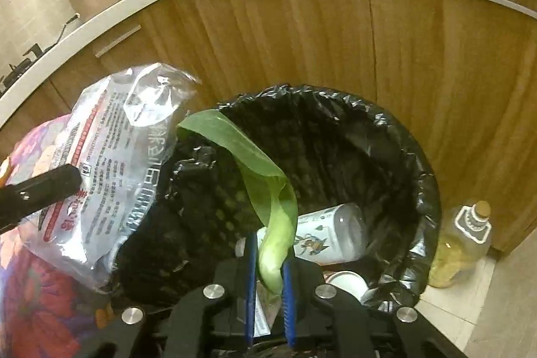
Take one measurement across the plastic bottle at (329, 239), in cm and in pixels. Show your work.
Physical size ≈ 6.3 cm
Edges: (325, 208), (333, 263)
Apparent size = sqrt((333 - 325)^2 + (263 - 208)^2) = 56 px
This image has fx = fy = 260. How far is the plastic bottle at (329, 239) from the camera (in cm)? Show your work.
Distance = focal length * physical size / apparent size = 260 * 6.3 / 56 = 29.2 cm
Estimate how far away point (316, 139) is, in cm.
28.0
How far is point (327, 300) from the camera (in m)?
0.074
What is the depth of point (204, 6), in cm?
61.4
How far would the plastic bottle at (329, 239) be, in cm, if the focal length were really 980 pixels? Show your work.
Distance = focal length * physical size / apparent size = 980 * 6.3 / 56 = 110.2 cm
